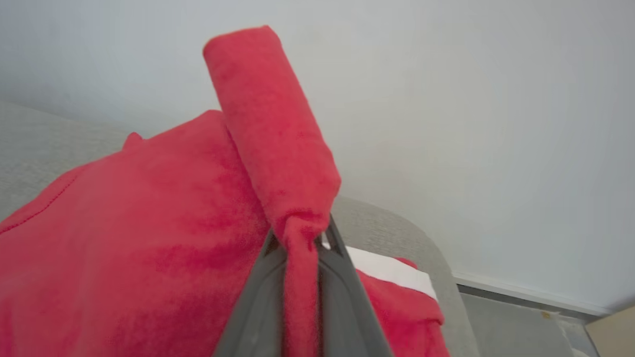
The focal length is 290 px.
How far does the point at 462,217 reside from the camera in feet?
1.89

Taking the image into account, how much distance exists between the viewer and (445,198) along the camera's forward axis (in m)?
0.54

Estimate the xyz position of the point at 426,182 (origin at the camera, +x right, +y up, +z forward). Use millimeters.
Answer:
(194, -8, 517)

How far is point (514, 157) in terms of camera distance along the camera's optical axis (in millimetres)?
475

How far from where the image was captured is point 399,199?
0.54 metres

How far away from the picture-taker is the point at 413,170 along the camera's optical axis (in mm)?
501

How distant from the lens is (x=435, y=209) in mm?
562

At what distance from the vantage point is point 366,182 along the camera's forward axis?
0.52m

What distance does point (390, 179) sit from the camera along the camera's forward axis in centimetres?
51.4

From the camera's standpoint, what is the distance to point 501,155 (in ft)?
1.55

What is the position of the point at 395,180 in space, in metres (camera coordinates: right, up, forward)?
(0.138, -0.004, 0.515)
